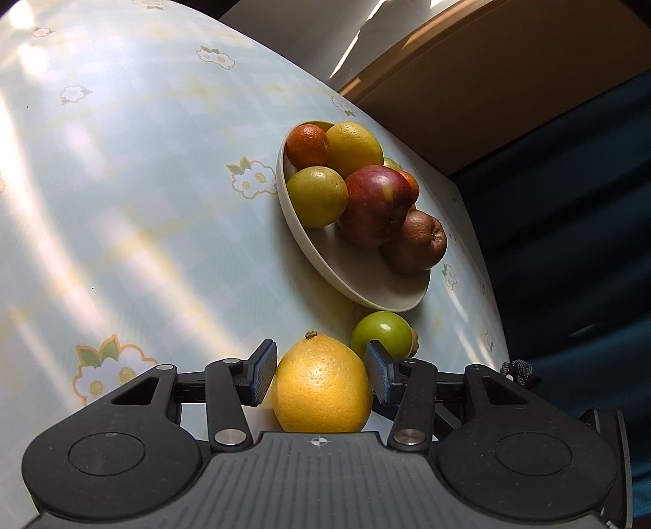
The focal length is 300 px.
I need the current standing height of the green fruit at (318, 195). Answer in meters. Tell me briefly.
The green fruit at (318, 195) rises 0.046 metres from the tabletop.
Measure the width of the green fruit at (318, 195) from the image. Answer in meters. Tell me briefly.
The breadth of the green fruit at (318, 195) is about 0.041 metres.
